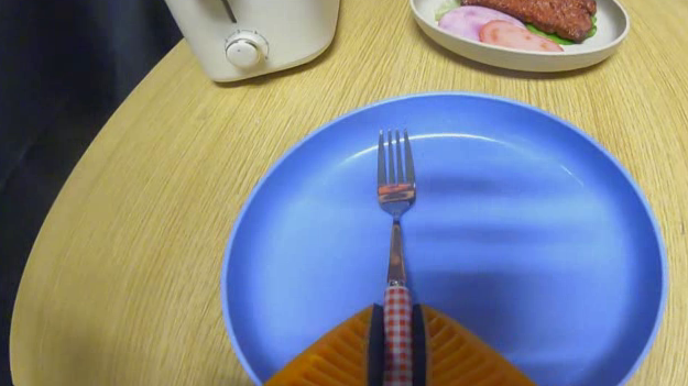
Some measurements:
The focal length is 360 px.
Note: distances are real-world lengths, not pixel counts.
Give an estimate of the distance between the point at [679, 99] and the point at [211, 317].
In the real scene, the point at [679, 99] and the point at [211, 317] are separated by 36.5 cm, point to point.
What's the distance to the point at [100, 70] from the camera position?
Judging by eye, the point at [100, 70] is 56.5 cm from the camera.
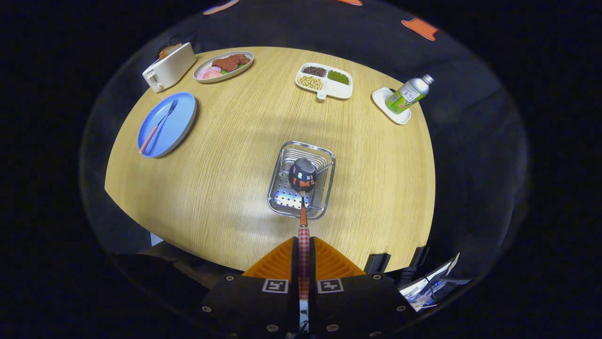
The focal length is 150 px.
Give an estimate of the distance between the small white tray seen at [381, 99] and the point at [189, 222].
In the real scene, the small white tray seen at [381, 99] and the point at [189, 222] are separated by 58.6 cm, point to point.
What's the distance to the point at [260, 165] from the camera position?
Judging by eye, the point at [260, 165] is 27.8 cm from the camera.
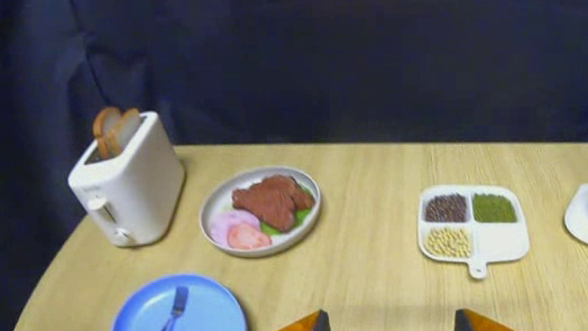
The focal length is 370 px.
Give an estimate of the distance between the blue plate seen at [192, 328] and the white toaster seen at [129, 192].
In the real scene, the blue plate seen at [192, 328] and the white toaster seen at [129, 192] are separated by 24.0 cm, point to point.
What's the distance to the blue plate seen at [192, 328] from the camera position?
Judging by eye, the blue plate seen at [192, 328] is 41.9 cm from the camera.
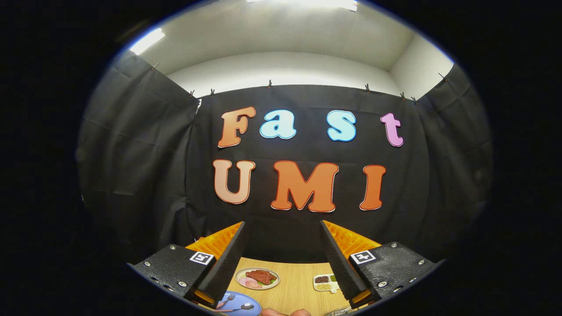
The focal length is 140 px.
Give an estimate of the distance between the point at [350, 209] and the point at [226, 68].
In the real scene, the point at [350, 209] and the point at [226, 68] are separated by 197.4 cm, point to point.
What's the distance to the point at [355, 96] from the camera position?
Judging by eye, the point at [355, 96] is 78.3 cm from the camera.
